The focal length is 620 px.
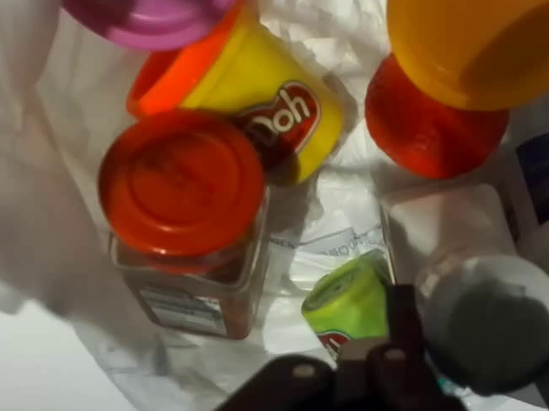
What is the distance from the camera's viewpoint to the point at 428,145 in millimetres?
183

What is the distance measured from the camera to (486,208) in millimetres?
172

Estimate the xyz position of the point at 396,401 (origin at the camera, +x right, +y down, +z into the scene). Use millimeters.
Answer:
(20, 33, 100)

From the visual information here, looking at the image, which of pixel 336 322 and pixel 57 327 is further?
pixel 57 327

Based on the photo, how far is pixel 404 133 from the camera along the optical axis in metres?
0.185

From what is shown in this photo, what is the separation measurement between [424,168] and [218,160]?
65mm

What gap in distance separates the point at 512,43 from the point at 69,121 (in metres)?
0.156

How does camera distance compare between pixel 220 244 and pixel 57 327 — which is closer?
pixel 220 244

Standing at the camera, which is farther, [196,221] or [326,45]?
[326,45]

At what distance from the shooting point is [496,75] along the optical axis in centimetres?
15.2

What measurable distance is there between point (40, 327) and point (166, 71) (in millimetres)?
204

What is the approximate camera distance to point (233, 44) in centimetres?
17.7

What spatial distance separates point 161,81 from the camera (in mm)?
181

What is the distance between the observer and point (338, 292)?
0.232 meters

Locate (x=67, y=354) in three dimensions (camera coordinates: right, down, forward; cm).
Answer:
(-11.0, 8.1, 34.6)

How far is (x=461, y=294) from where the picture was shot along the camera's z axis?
13.1 cm

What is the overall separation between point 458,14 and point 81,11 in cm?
9.3

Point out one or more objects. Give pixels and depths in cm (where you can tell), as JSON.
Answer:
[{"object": "round white cap", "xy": [497, 307], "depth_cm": 12.9}, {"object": "orange cup", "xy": [492, 16], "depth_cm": 14.6}, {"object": "green cup", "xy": [348, 302], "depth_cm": 22.6}, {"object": "red-capped clear jar", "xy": [182, 185]}, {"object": "yellow Play-Doh cup", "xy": [277, 104], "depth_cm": 18.7}]
